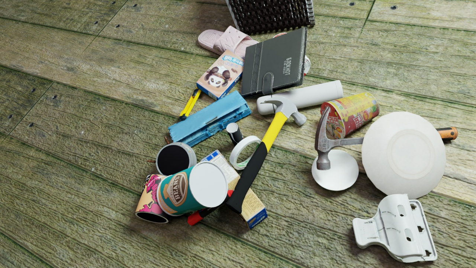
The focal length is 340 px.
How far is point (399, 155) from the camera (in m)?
0.71
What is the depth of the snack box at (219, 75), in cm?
102.7
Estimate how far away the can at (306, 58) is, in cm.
97.9
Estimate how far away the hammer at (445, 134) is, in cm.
76.2
